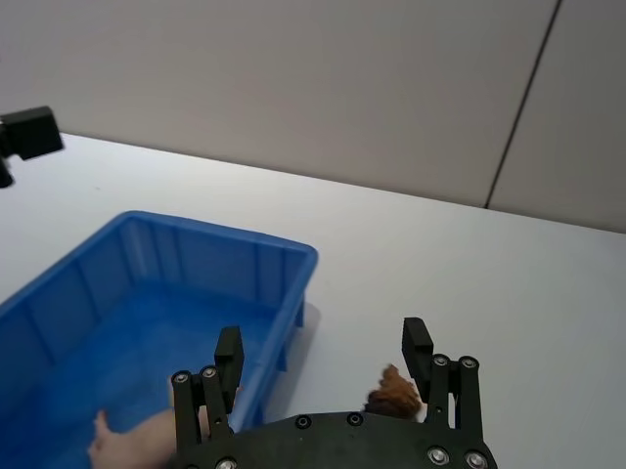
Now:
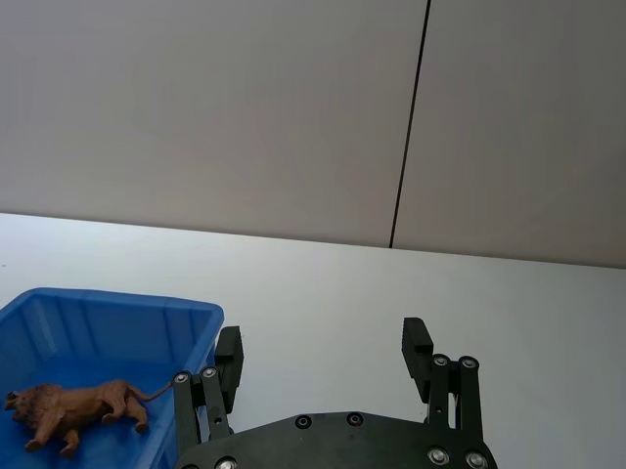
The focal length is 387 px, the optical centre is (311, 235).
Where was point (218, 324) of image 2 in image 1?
[312, 268]
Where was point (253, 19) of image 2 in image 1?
out of view
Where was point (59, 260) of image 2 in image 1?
[146, 188]
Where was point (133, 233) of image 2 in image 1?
[216, 168]
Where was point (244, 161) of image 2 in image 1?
[336, 99]
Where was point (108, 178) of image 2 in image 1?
[194, 109]
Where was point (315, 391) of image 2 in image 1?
hidden
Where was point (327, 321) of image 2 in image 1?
[416, 279]
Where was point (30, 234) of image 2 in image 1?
[120, 161]
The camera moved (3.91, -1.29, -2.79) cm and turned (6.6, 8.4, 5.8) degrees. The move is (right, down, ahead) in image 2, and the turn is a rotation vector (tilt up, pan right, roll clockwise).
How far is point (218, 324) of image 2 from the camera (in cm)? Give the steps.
In image 1: (312, 268)
Lens distortion: small
Corrected for the turn = (312, 268) rotated by (-6.6, -8.4, -5.8) degrees = (260, 317)
Disparity in x = 260 − 218 = 42 px
Pixels from centre = 260 − 311 = -51 px
Depth = (focal length × move right − pixels from centre × move ahead) ÷ disparity = (387 × 3.91 − (-51) × (-2.79)) ÷ 42 = (1513.17 − 142.29) ÷ 42 = 1370.88 ÷ 42 = 32.6 cm
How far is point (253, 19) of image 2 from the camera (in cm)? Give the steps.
In image 1: out of view, so can't triangulate
Estimated depth ≈ 46.9 cm
